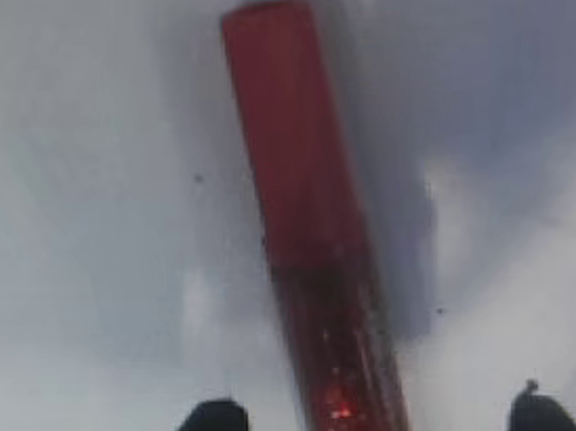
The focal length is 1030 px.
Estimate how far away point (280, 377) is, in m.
0.15
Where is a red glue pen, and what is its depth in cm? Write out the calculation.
Position in the image: (318, 244)
Edge pixels: (299, 385), (391, 364)
Apparent size = √((391 - 299)² + (385 - 364)²) = 94 px
True size ≈ 1.3 cm
Depth = focal length × true size / apparent size = 1030 × 1.3 / 94 = 14.2 cm
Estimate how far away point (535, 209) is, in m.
0.14
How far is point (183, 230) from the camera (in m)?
0.14
